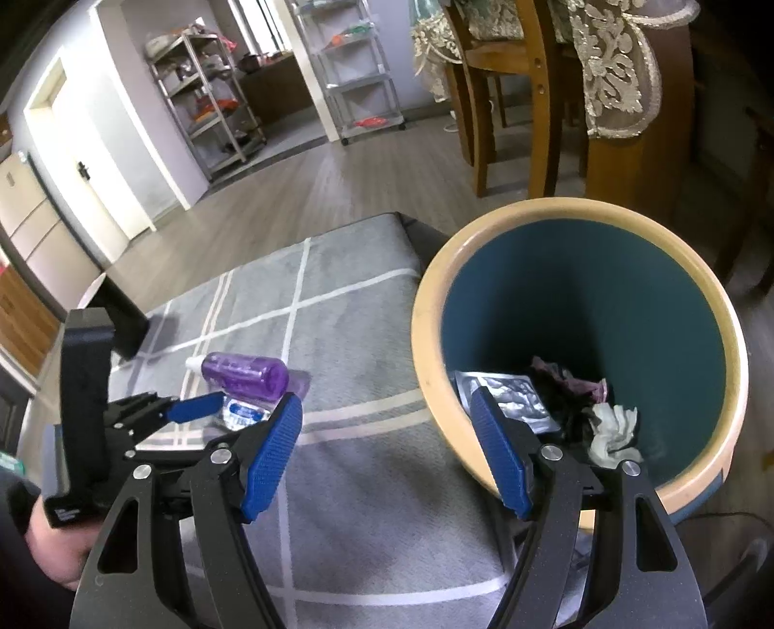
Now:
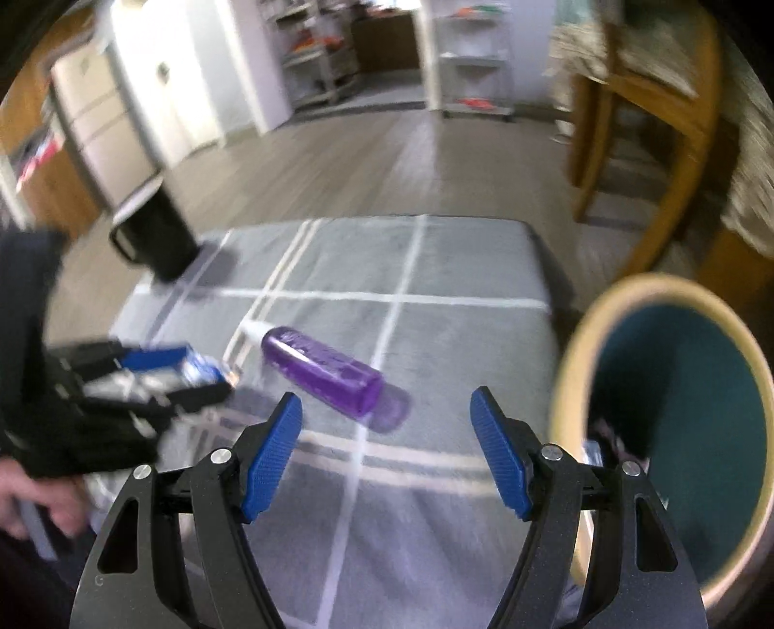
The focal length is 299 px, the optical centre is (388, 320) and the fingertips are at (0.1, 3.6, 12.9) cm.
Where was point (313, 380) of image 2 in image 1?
[235, 381]
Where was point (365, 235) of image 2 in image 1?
[266, 270]
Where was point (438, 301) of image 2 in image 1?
[322, 298]
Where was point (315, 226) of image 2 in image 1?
[230, 275]
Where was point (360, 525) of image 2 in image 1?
[291, 482]
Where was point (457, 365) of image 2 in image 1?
[341, 339]
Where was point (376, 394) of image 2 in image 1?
[284, 379]
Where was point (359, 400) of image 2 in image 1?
[268, 385]
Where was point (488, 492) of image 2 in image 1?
[385, 428]
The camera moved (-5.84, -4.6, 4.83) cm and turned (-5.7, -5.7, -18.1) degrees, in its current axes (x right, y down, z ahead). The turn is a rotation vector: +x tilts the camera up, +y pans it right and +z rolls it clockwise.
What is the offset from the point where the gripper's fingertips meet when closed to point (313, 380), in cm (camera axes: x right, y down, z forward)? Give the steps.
Match in image 1: (235, 381)
Lens distortion: large, but it has little effect on this depth
Without the rotation = (235, 381) rotated by (5.7, 5.7, 18.1) degrees = (265, 306)
Parallax in y = 306 - 380 = -74 px
Pixels from centre = 306 - 320 = -14 px
Depth = (focal length · move down - pixels from centre · move ahead) / parallax = (299 · (-4.6) - (-14) · 4.83) / (-74) = (-1375.4 - (-67.62)) / (-74) = -1307.78 / (-74) = 17.7 cm
Right of the camera ≈ -4.6 cm
Down from the camera ≈ 3.7 cm
From the fingertips = (right, down, depth) - fingertips = (-4.6, 3.7, 17.7) - (0.1, 3.6, 12.9) = (-4.7, 0.1, 4.8) cm
Would closing now pinch that exact spot? no
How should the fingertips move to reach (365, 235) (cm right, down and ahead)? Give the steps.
Match in image 1: (266, 270)
Lens distortion: too large to triangulate
Depth ≈ 28.5 cm
Right of the camera ≈ -2.2 cm
Down from the camera ≈ -8.3 cm
From the fingertips = (right, down, depth) - fingertips = (-2.2, -8.3, 28.5) - (0.1, 3.6, 12.9) = (-2.3, -11.9, 15.6) cm
Would closing now pinch that exact spot? no
